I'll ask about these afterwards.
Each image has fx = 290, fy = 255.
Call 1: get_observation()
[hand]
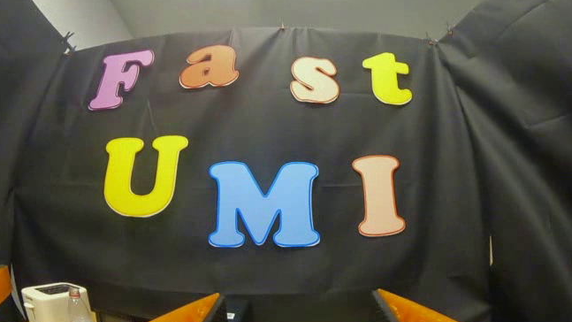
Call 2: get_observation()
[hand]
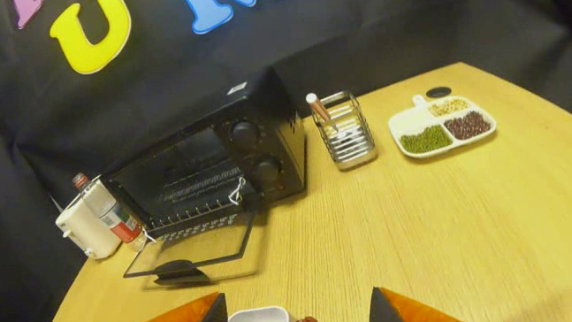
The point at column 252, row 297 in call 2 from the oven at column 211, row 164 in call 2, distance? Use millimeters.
355 millimeters
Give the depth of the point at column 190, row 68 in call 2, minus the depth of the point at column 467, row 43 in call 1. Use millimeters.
-299 millimeters
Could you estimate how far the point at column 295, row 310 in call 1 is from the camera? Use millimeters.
757 millimeters
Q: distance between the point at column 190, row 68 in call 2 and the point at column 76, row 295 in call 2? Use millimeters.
733 millimeters
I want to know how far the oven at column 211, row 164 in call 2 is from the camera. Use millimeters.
584 millimeters
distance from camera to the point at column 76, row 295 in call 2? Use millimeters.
502 millimeters
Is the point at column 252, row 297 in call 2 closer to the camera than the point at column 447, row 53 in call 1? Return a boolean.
true
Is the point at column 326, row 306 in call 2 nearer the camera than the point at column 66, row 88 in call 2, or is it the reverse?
the point at column 326, row 306 in call 2
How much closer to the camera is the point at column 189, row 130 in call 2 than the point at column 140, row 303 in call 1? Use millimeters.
363 millimeters
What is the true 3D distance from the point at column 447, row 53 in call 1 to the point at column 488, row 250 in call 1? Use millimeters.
986 millimeters
